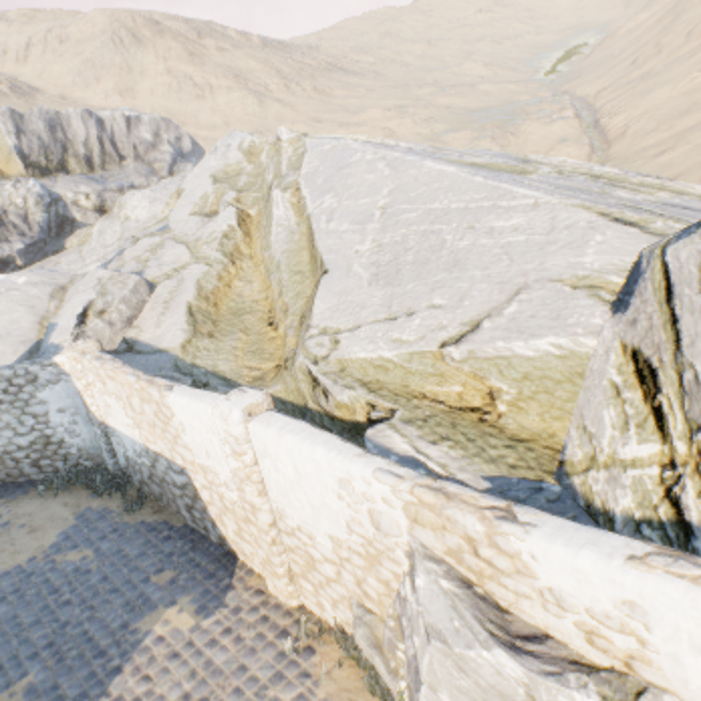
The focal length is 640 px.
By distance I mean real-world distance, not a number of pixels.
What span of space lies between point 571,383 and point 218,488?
18.0ft

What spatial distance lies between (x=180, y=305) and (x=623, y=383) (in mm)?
11028

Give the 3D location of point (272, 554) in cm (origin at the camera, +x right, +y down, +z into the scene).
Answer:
(-117, 291, 935)

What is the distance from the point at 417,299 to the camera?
35.7 feet

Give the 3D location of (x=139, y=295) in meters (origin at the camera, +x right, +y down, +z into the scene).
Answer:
(-5.65, -1.50, 16.51)

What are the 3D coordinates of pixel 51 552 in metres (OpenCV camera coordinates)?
(-5.88, 3.93, 12.17)

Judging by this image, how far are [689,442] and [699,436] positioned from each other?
0.16m

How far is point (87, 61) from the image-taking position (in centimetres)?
7387

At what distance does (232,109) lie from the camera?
67.8 meters

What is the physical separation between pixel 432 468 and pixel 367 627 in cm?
207

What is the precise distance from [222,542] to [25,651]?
3466 millimetres

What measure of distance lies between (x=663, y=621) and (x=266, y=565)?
19.7 ft

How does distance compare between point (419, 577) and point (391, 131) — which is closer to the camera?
point (419, 577)

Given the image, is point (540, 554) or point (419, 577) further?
point (419, 577)

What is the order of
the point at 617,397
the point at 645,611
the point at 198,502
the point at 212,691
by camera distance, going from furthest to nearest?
the point at 198,502, the point at 212,691, the point at 617,397, the point at 645,611

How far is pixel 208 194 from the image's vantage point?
68.8 ft

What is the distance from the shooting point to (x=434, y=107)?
220ft

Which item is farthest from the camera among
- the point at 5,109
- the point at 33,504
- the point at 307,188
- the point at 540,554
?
the point at 5,109

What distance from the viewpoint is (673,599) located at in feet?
15.7

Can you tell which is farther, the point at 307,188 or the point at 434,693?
the point at 307,188

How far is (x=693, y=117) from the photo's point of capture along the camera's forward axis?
146ft

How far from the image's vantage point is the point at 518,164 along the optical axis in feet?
51.0

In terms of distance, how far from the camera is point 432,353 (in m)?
9.82
